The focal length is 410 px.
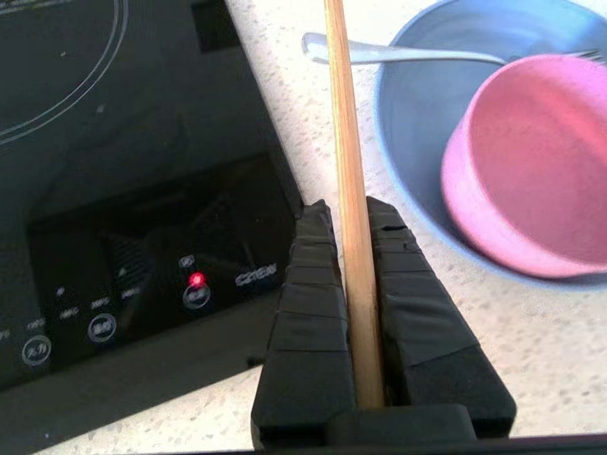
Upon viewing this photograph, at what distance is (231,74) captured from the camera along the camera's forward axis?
25.6cm

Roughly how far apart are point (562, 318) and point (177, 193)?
218mm

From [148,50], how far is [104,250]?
130mm

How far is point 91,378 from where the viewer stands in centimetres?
19.7

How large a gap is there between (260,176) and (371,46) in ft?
0.321

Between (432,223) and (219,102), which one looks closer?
(432,223)

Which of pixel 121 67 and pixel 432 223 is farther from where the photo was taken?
pixel 121 67

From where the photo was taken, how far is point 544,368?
8.03 inches

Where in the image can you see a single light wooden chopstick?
(354,209)

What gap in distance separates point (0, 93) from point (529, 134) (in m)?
0.308

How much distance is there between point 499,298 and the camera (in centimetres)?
21.5

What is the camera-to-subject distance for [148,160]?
0.235 metres

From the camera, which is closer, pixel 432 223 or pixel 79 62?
pixel 432 223

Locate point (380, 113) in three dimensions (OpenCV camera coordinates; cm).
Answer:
(4.1, -6.1, 22.0)

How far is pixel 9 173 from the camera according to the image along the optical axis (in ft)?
0.762

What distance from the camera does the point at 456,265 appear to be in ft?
0.721

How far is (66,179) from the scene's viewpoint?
231 millimetres

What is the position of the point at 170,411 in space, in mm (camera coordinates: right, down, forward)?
(-62, 86, 193)
